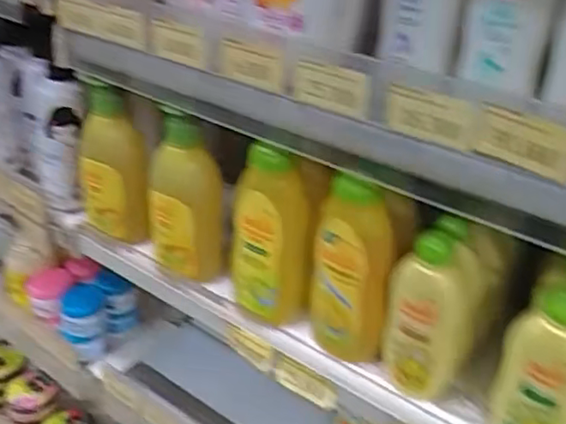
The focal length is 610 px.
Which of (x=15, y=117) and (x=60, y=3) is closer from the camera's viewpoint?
(x=60, y=3)

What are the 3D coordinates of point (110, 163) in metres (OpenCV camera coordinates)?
(-0.159, -0.045, 0.567)

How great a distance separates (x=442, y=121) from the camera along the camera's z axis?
1.096ft

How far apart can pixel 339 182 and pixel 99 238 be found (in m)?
0.288

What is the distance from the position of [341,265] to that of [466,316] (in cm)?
9.7

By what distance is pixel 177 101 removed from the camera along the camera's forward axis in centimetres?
48.0

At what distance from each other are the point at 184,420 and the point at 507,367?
0.395 metres

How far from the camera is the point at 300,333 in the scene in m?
0.498

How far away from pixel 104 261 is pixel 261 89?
0.947ft

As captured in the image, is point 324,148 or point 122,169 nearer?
point 324,148

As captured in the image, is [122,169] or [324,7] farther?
[122,169]

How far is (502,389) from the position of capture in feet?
1.325

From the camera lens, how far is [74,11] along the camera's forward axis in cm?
51.3

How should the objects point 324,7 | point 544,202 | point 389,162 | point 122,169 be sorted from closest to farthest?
1. point 544,202
2. point 389,162
3. point 324,7
4. point 122,169

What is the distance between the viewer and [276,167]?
1.502 ft

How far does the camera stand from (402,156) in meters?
0.369

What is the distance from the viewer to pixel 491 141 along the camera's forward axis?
325 millimetres

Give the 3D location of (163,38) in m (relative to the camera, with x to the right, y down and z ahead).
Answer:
(-0.089, -0.130, 0.454)

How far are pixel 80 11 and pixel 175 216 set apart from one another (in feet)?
0.618

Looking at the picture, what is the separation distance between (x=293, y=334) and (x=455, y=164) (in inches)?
8.57

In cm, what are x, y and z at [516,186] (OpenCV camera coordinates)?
(12.7, -1.4, 33.0)

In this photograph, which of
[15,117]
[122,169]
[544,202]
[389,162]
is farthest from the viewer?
[15,117]

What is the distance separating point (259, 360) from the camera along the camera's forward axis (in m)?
0.516
